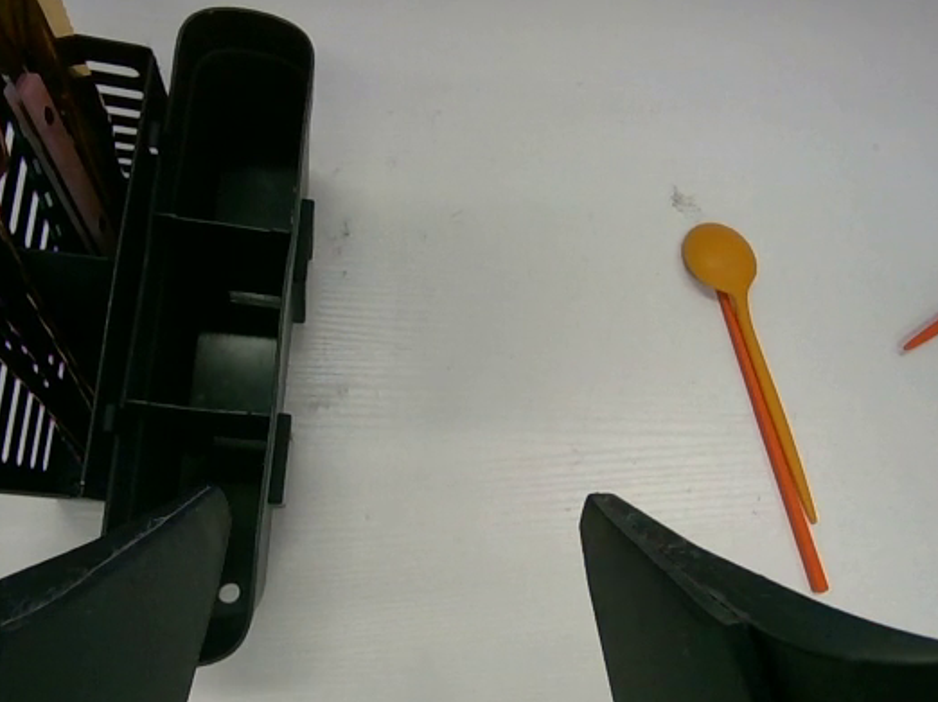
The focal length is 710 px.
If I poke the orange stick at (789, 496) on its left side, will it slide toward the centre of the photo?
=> no
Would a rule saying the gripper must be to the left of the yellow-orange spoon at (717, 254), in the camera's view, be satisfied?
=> yes
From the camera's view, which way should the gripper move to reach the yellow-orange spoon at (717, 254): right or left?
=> right
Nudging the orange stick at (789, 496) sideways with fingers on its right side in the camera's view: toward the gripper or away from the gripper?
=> toward the gripper
